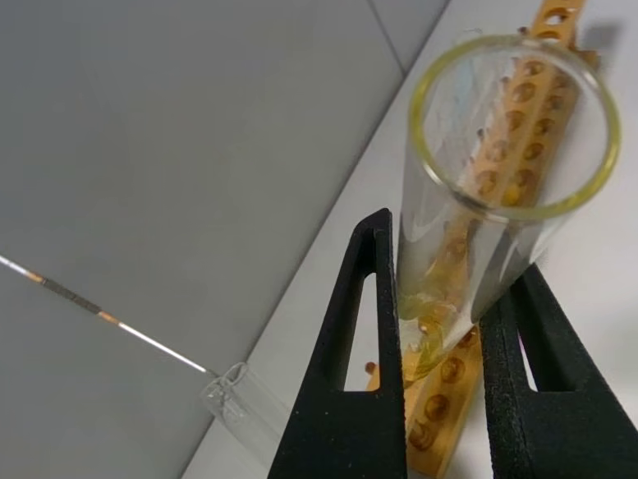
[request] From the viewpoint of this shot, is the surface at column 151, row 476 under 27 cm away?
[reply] no
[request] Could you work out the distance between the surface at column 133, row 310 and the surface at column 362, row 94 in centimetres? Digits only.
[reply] 32.2
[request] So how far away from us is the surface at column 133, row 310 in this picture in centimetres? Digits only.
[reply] 41.8
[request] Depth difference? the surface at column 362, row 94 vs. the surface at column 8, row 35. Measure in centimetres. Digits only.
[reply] 24.4
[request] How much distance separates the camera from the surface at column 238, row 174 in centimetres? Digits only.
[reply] 46.9
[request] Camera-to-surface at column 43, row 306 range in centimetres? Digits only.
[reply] 37.0
